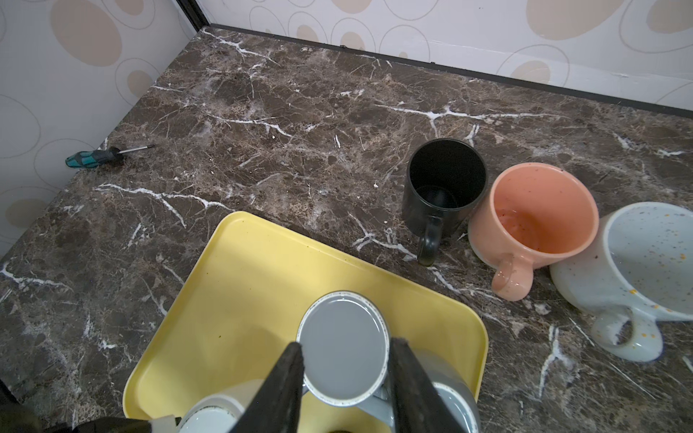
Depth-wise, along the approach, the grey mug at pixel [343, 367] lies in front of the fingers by 5.4 centimetres.
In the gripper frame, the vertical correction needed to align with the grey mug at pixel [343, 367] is 9.4 centimetres down.
